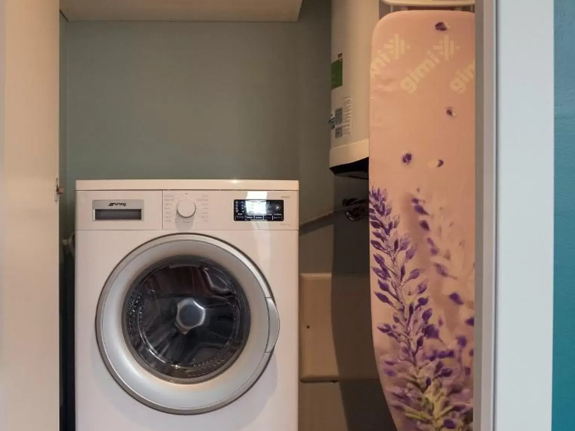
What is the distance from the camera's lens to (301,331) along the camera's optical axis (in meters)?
3.10

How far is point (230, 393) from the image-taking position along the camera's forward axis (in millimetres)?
2551

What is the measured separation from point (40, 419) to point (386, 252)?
41.7 inches

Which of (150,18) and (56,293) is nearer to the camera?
(56,293)

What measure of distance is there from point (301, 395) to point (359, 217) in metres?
0.67

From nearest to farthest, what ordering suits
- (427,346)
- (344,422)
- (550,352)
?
(550,352)
(427,346)
(344,422)

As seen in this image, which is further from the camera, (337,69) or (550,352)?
(337,69)

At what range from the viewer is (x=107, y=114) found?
315 cm

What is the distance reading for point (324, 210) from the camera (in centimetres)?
317

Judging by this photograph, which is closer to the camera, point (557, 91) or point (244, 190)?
point (557, 91)

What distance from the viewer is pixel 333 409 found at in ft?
10.2

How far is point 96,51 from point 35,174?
1.05 metres

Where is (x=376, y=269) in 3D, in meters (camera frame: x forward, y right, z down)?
(2.51, 0.25, 0.16)

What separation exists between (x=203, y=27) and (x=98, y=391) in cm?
138

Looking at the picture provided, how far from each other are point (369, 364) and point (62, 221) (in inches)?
47.3

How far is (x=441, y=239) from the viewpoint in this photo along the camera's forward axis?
8.15 feet

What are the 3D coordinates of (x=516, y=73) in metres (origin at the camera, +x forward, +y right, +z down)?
(1.62, 0.40, -0.25)

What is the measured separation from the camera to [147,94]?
3164 millimetres

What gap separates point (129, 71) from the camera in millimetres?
3161

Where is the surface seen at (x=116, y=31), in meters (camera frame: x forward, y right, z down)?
(3.17, -0.62, -0.66)

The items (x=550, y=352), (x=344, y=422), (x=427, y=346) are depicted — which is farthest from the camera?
(x=344, y=422)

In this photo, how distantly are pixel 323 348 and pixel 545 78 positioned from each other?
1.69 m

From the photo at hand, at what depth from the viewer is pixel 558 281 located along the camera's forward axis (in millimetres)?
1610
